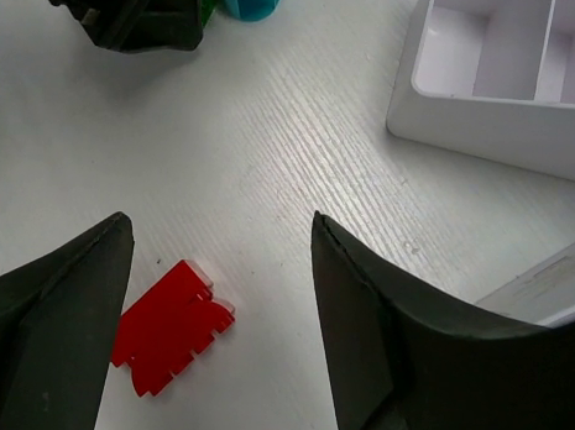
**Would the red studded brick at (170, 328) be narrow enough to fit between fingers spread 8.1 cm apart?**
yes

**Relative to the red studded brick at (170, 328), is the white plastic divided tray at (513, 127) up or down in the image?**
up

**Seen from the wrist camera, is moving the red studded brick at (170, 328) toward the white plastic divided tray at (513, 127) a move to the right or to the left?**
right

